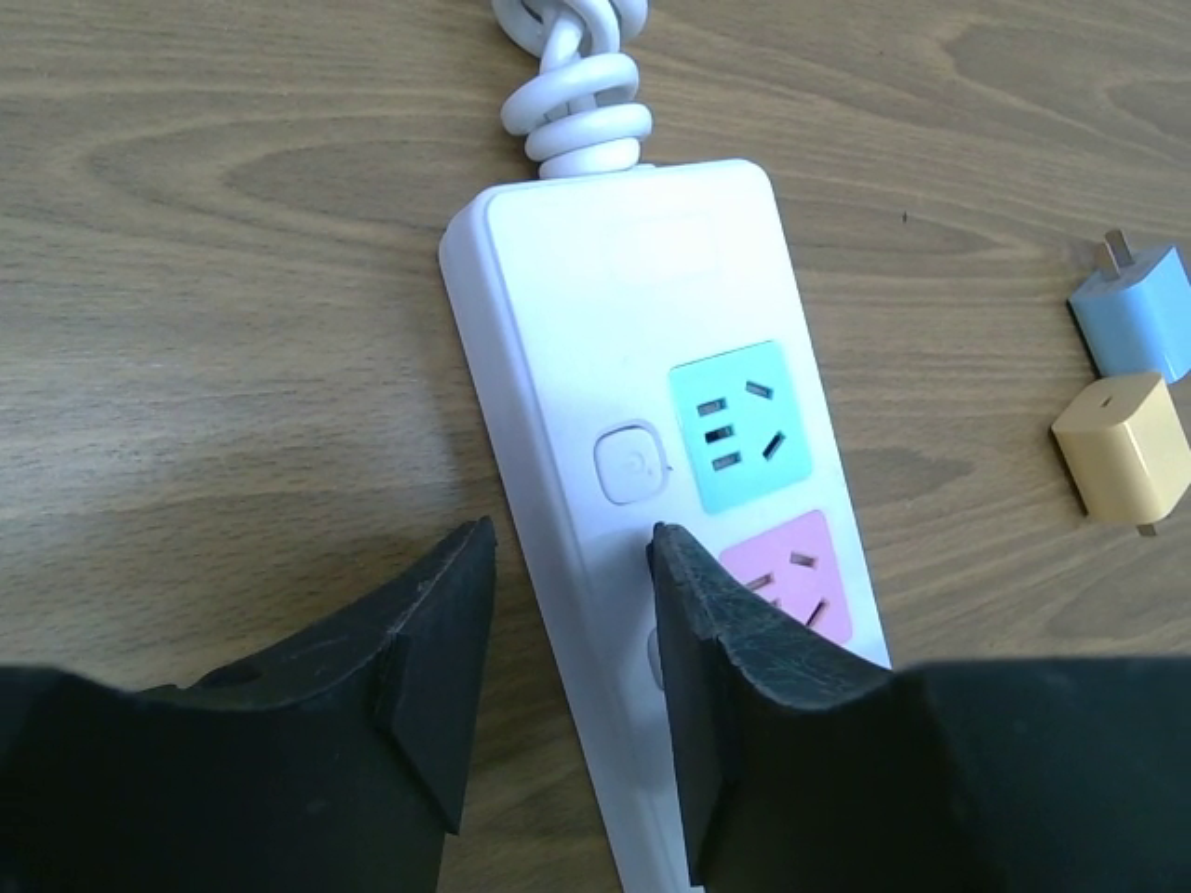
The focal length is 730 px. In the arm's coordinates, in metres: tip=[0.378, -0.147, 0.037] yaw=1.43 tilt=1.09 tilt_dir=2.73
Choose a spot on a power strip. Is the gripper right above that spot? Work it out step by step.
Power strip: pixel (626, 302)
Spot straight below the gripper: (572, 536)
Error right in the picture ≈ 0.009 m
Error up in the picture ≈ 0.049 m
Picture right, in the arm's axes = (cos(yaw), sin(yaw)) = (cos(1.43), sin(1.43)) = (0.140, 0.990)
Picture up, in the arm's axes = (-sin(yaw), cos(yaw)) = (-0.990, 0.140)
Move = error right × picture right + error up × picture up = 0.009 × (0.140, 0.990) + 0.049 × (-0.990, 0.140) = (-0.047, 0.016) m
New position = tip + move = (0.378, -0.147) + (-0.047, 0.016) = (0.331, -0.131) m
Length of the move = √((-0.047)² + 0.016²) = 0.050 m
Lined up (within 0.02 m)? 0.050 ≥ 0.02, so no
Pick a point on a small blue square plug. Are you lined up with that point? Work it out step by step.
Small blue square plug: pixel (1130, 307)
Spot straight below the gripper: (572, 536)
Error right in the picture ≈ 0.228 m
Error up in the picture ≈ 0.085 m
Picture right, in the arm's axes = (cos(yaw), sin(yaw)) = (cos(1.43), sin(1.43)) = (0.140, 0.990)
Picture up, in the arm's axes = (-sin(yaw), cos(yaw)) = (-0.990, 0.140)
Move = error right × picture right + error up × picture up = 0.228 × (0.140, 0.990) + 0.085 × (-0.990, 0.140) = (-0.052, 0.238) m
New position = tip + move = (0.378, -0.147) + (-0.052, 0.238) = (0.326, 0.091) m
Length of the move = √((-0.052)² + 0.238²) = 0.244 m
Lined up (within 0.02 m)? 0.244 ≥ 0.02, so no
